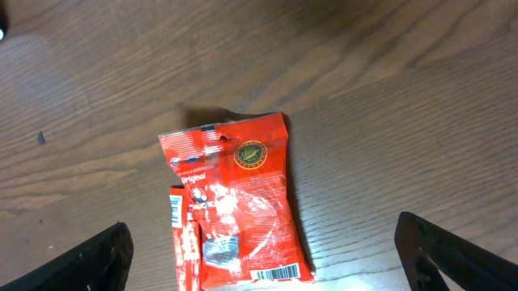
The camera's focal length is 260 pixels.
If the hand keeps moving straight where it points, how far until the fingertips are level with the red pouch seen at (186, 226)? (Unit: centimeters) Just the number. 13.8
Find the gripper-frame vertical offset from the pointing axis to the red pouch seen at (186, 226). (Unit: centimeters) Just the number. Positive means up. -11.8
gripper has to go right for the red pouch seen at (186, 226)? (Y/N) N
